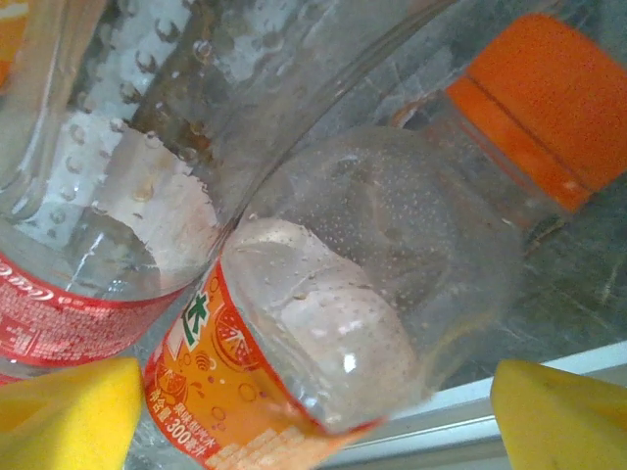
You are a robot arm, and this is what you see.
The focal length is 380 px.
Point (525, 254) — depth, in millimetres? 96
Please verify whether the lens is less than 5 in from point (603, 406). Yes.
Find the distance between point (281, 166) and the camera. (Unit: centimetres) 11.3
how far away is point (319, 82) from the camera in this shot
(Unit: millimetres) 100
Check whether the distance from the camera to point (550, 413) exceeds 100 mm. No.
